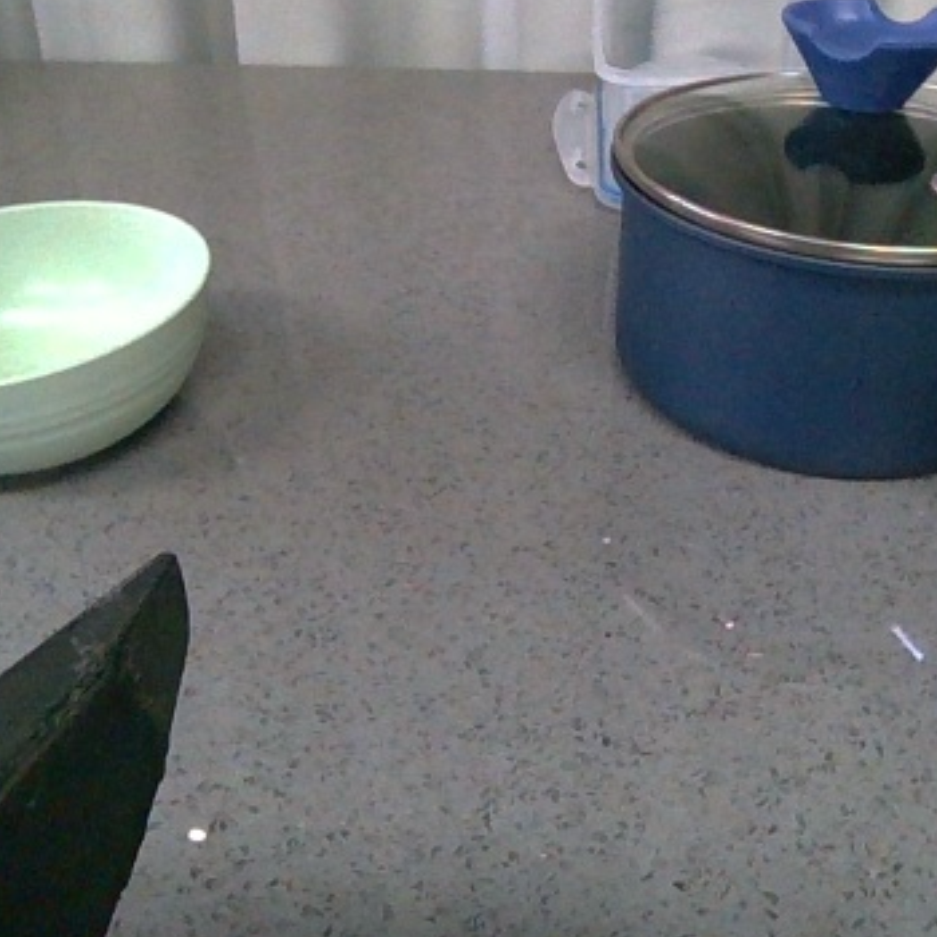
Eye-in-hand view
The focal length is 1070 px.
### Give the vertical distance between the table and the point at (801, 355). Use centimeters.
5 cm

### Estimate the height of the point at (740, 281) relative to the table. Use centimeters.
7 cm

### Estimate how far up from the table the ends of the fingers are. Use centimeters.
16 cm

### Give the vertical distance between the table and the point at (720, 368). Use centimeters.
4 cm

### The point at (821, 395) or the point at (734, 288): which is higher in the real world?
the point at (734, 288)

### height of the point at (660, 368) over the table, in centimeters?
2 cm

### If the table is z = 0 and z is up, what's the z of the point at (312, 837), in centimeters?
0 cm

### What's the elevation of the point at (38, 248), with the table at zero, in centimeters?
4 cm

